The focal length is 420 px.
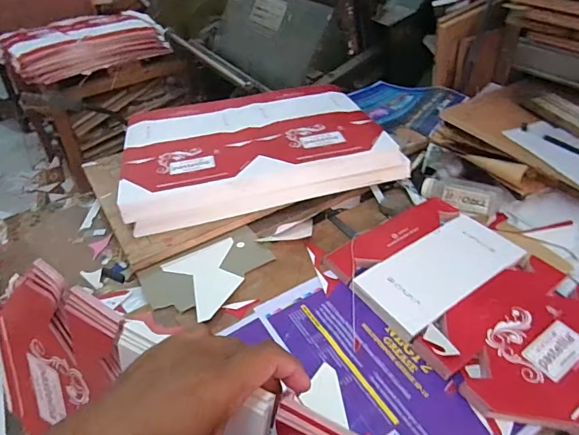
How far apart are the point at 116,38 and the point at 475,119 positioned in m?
1.517

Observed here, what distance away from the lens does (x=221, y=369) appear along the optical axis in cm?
23.8

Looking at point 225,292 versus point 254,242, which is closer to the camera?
point 225,292

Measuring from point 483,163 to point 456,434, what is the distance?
503 mm

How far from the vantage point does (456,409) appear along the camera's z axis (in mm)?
525

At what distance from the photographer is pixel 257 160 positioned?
809 mm

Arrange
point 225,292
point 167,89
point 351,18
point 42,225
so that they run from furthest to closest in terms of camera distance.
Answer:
point 167,89 > point 351,18 > point 42,225 > point 225,292

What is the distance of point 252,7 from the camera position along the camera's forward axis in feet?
5.320

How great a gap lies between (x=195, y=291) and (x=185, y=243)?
11.4cm

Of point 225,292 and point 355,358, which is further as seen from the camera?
point 225,292

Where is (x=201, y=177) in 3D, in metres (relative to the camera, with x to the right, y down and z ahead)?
(-0.168, -0.078, 0.802)

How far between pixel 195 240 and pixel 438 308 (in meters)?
0.419

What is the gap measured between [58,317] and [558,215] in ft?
2.613

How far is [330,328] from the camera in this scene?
24.05 inches

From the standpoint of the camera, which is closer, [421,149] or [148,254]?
[148,254]

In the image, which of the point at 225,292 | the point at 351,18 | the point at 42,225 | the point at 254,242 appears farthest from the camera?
the point at 351,18

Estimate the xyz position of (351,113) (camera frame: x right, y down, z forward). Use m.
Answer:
(0.144, -0.242, 0.973)

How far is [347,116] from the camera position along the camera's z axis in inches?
37.80

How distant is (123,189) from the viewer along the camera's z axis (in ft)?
2.530

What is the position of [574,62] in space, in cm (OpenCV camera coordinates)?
(62.1, -33.9, 91.7)

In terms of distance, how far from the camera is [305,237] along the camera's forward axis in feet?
2.458

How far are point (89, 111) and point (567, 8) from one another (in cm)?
180.8

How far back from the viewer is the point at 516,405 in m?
0.510
